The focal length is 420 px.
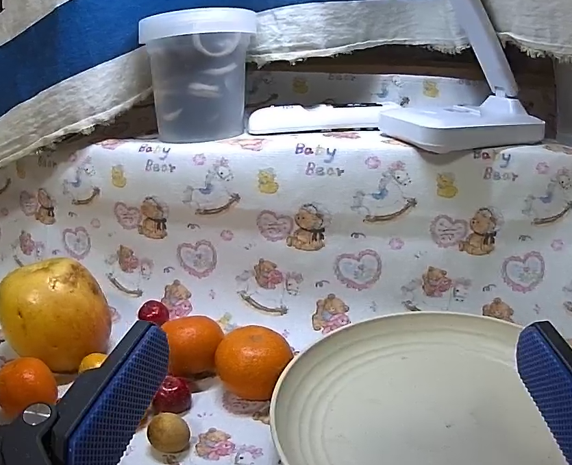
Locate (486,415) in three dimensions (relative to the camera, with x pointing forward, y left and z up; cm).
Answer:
(21.5, -11.5, -11.2)

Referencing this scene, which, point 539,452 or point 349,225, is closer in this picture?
point 539,452

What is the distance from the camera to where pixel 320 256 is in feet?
1.067

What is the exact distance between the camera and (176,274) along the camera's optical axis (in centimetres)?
35.6

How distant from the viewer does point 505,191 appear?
283 millimetres

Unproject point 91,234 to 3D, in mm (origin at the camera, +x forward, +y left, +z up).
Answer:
(369, 185, -4)

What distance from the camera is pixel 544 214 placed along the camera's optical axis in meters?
0.281

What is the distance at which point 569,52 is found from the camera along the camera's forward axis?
226 millimetres

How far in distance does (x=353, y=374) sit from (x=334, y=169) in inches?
5.78

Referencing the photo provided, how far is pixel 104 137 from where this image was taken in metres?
0.357

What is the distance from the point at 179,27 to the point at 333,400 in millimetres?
288

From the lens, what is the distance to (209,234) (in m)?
0.340

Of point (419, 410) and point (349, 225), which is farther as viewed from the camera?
point (349, 225)

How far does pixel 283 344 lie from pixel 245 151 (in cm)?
14.6

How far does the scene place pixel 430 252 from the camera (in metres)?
0.307

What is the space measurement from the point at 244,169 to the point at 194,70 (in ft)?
0.298
